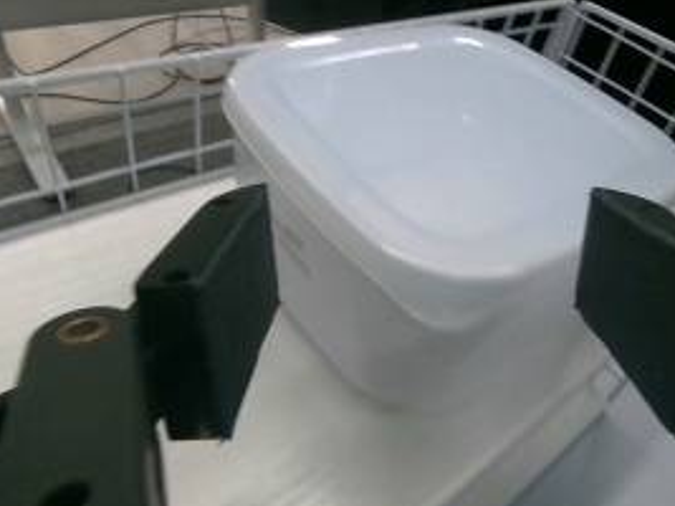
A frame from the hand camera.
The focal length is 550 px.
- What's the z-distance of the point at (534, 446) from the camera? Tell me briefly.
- Approximately 35.8 cm.
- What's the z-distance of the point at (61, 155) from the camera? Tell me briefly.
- Approximately 151.8 cm.
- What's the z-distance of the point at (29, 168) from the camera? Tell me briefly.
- Approximately 141.7 cm.
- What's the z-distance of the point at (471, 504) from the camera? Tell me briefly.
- Approximately 32.8 cm.
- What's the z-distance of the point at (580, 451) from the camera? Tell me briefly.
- Approximately 37.6 cm.
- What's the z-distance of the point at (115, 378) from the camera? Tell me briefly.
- Approximately 6.4 cm.
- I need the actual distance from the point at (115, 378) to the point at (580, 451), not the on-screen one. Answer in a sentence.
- It comes to 39.1 cm.
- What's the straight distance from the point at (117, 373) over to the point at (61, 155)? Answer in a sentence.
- That's roughly 163.6 cm.
